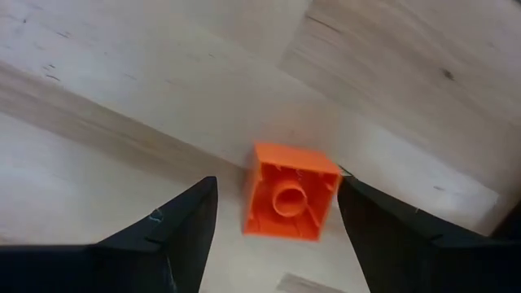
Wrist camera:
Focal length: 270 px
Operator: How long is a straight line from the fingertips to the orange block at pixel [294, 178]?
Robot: The orange block at pixel [294, 178] lies roughly 10 millimetres from the fingertips.
